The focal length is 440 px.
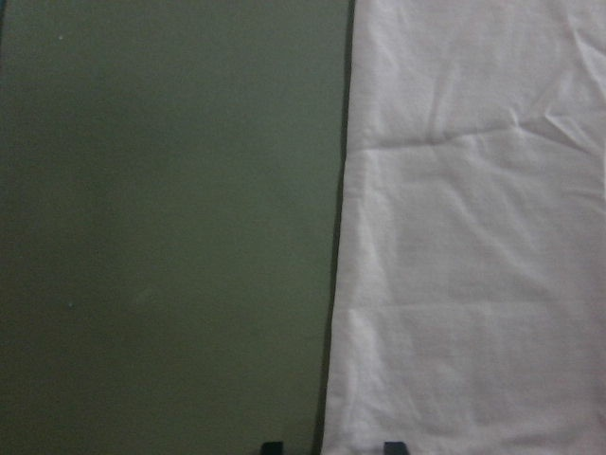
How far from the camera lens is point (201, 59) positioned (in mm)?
173

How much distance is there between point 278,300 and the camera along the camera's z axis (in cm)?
16.2

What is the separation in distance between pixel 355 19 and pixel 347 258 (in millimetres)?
96

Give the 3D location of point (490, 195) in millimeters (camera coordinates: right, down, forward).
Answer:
(72, -13, 169)

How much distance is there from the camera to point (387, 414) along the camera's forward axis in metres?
0.158

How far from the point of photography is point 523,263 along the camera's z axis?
0.166 m

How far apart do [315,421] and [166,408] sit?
0.053m

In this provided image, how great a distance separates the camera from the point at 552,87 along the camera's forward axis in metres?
0.176

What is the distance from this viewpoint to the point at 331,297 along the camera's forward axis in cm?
16.3

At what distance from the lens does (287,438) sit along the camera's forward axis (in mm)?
156

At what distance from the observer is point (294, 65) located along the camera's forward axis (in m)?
0.174

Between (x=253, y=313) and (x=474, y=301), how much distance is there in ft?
0.270

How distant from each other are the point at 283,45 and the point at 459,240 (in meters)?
0.102

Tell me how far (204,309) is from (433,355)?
0.280ft

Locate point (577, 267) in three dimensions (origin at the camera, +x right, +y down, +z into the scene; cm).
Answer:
(10.4, 1.4, 16.7)

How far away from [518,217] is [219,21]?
5.50 inches

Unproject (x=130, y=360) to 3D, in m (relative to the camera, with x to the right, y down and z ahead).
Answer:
(-0.062, 0.047, 0.157)

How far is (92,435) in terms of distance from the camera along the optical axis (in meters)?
0.154
